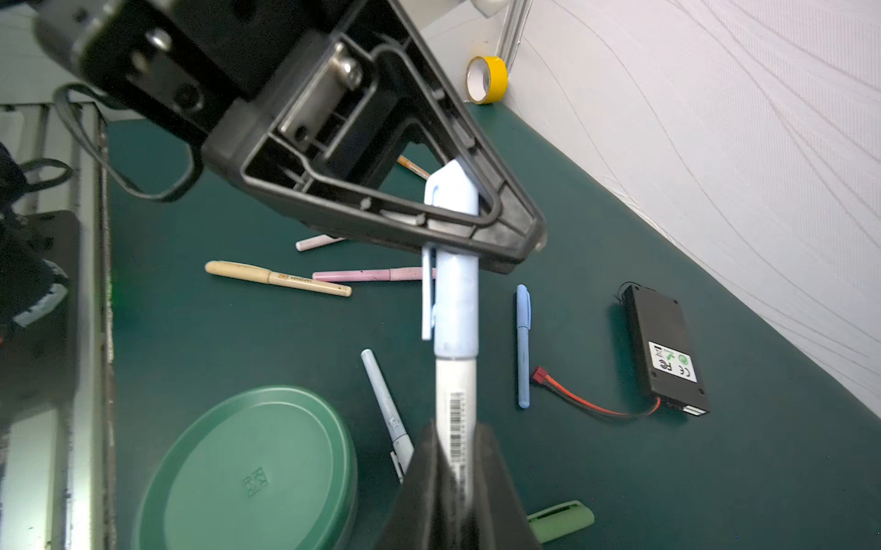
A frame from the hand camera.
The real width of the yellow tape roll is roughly 98 millimeters.
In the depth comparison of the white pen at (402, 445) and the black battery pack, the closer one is the white pen.
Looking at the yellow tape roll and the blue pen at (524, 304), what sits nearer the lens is the blue pen.
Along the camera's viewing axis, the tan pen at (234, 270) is 305 millimeters out.
